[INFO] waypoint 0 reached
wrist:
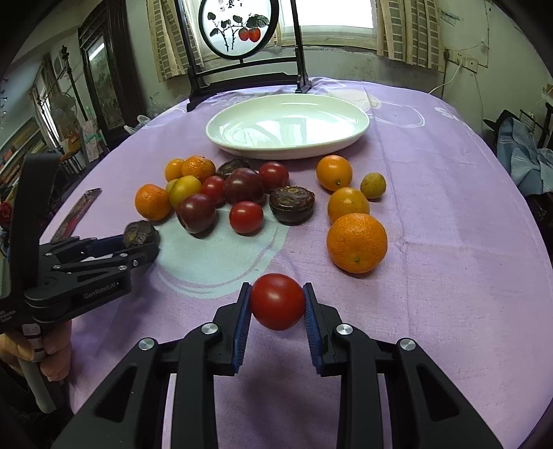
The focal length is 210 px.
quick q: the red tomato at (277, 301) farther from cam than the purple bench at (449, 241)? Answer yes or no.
no
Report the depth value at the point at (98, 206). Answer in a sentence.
In camera coordinates, the point at (98, 206) has a depth of 277 millimetres.
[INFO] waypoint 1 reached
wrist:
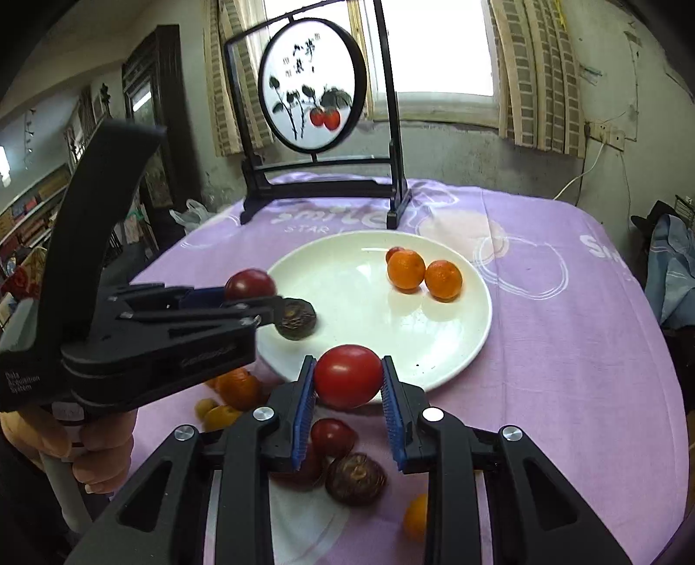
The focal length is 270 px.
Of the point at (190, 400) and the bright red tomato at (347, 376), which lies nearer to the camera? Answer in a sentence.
Of the point at (190, 400) and the bright red tomato at (347, 376), nearest the camera position is the bright red tomato at (347, 376).
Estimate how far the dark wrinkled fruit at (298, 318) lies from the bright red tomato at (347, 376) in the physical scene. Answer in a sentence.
Measured point to point, the bright red tomato at (347, 376) and the dark wrinkled fruit at (298, 318) are 165 millimetres apart.
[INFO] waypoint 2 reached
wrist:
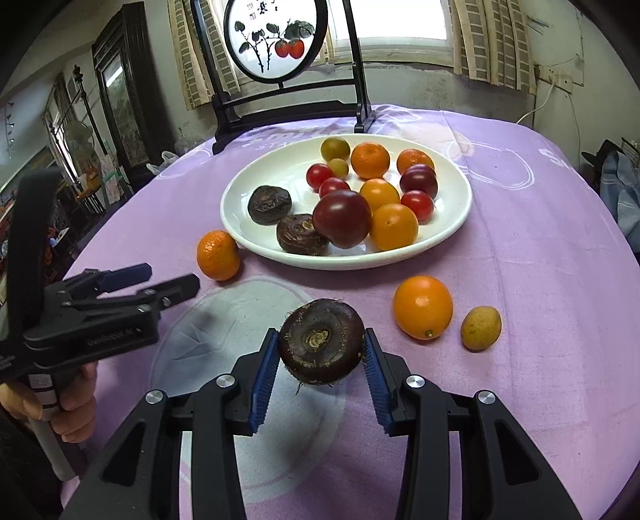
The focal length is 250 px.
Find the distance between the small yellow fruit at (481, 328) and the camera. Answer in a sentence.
Looking through the camera, the small yellow fruit at (481, 328) is about 119 millimetres away.
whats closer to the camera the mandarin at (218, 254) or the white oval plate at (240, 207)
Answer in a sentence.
Of the mandarin at (218, 254) and the white oval plate at (240, 207), the camera is closer to the mandarin.
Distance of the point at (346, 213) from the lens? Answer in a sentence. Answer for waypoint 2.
Seen from the camera, the point at (346, 213) lies at a depth of 158 millimetres.
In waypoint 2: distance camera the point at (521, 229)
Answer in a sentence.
The camera depth at the point at (521, 229) is 180 millimetres.
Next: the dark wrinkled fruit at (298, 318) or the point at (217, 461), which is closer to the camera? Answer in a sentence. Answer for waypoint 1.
Out of the dark wrinkled fruit at (298, 318) and the point at (217, 461), closest to the camera is the point at (217, 461).
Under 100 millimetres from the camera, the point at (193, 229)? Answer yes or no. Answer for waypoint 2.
no
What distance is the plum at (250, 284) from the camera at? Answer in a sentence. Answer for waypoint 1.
The depth of the plum at (250, 284) is 167 millimetres.
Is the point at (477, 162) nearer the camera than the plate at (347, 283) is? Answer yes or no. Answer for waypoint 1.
no
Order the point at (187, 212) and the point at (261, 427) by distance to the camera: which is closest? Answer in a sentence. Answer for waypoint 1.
The nearer to the camera, of the point at (187, 212) and the point at (261, 427), is the point at (261, 427).
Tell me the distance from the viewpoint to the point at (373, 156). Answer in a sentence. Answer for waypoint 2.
The z-distance from the camera to the point at (373, 156) is 245 millimetres.
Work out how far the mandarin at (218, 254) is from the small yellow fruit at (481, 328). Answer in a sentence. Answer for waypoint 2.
Going straight from the mandarin at (218, 254) to the small yellow fruit at (481, 328) covers 192 millimetres.
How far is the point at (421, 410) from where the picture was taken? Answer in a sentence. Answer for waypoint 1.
The estimated depth of the point at (421, 410) from the camera is 81 millimetres.
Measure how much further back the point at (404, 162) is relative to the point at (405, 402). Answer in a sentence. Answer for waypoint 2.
The front-to-back separation from the point at (405, 402) back to the point at (404, 162) is 170 millimetres.
